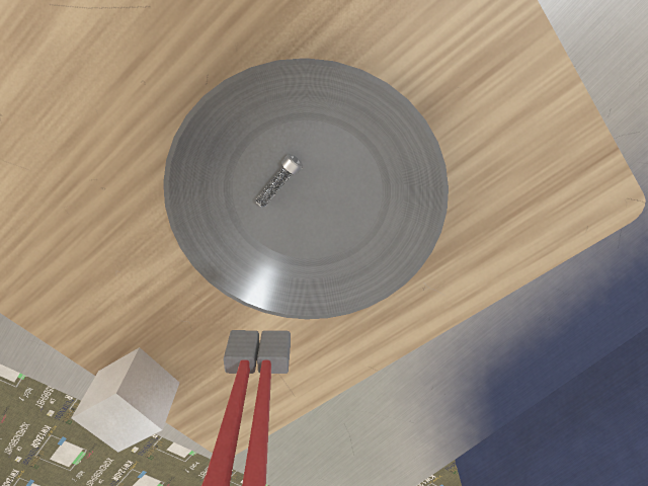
The camera's distance to the block at (128, 401) comes out to 0.34 m.
Comparing the surface at (306, 321) and the plate at (322, 212), the more distant object is the surface at (306, 321).
Checking the surface at (257, 248) against the surface at (471, 84), the farther from the camera turns out to be the surface at (257, 248).
The picture puts the bolt at (279, 179) at a depth of 0.29 m.
